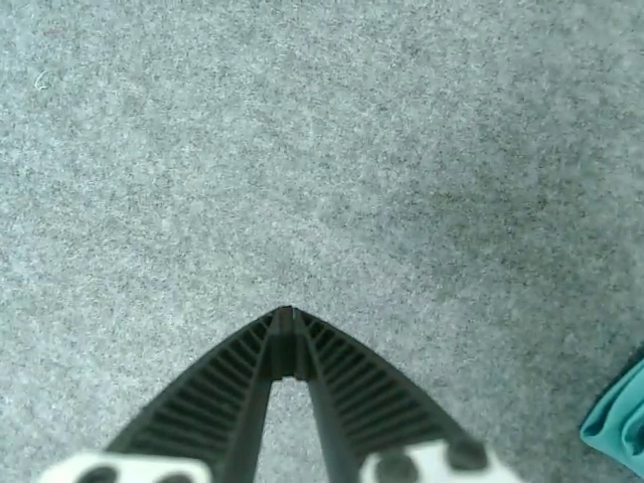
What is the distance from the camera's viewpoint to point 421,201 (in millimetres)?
257

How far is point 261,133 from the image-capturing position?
260 mm

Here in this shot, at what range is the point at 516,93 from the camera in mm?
253

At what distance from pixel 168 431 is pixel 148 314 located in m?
0.19

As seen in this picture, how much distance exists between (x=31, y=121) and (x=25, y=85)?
0.070 feet

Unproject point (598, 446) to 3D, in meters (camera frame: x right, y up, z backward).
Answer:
(0.157, -0.115, -0.256)

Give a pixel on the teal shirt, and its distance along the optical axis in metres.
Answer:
(620, 428), 0.254 metres

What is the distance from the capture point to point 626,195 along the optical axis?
254 millimetres

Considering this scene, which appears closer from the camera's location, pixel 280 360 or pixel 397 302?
pixel 280 360

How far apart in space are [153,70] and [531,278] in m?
0.24

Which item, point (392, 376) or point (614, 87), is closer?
point (392, 376)

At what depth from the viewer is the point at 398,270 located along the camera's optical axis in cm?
25.7

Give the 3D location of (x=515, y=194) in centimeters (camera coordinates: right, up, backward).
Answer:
(11.0, 2.7, -25.5)

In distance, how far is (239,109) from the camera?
10.24 inches

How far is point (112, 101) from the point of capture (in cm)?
26.2

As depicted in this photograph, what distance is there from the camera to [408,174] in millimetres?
258

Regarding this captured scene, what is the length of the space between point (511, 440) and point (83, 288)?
26.1 cm

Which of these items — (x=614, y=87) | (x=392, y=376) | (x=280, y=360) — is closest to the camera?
(x=392, y=376)
